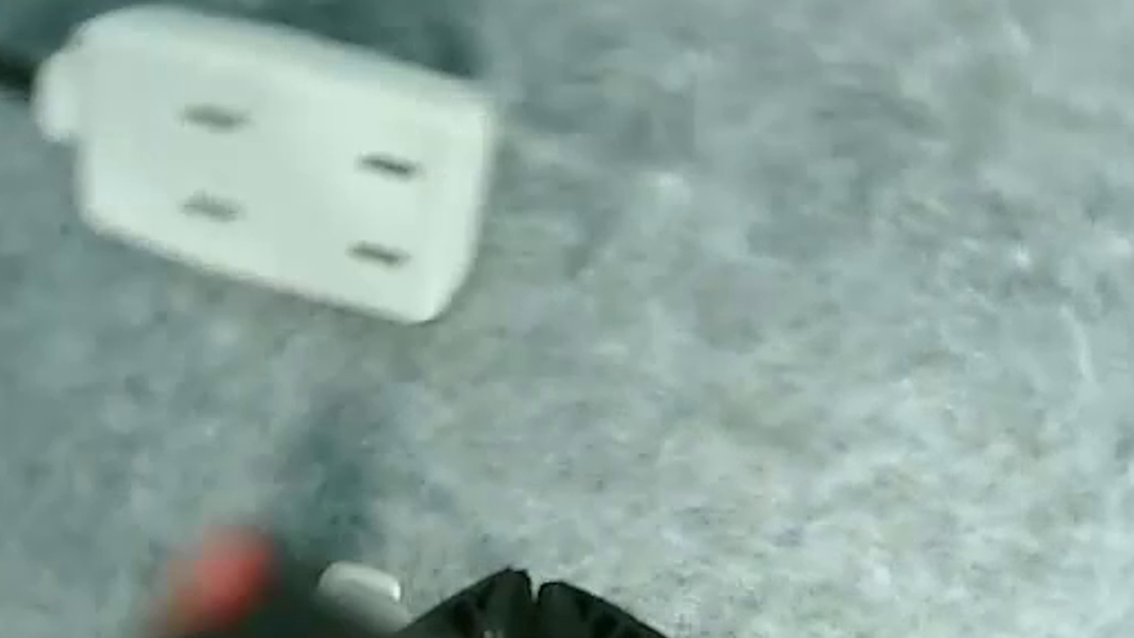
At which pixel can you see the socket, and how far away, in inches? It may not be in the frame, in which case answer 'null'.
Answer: (272, 163), 4.9 inches
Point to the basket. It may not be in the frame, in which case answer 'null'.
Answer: null
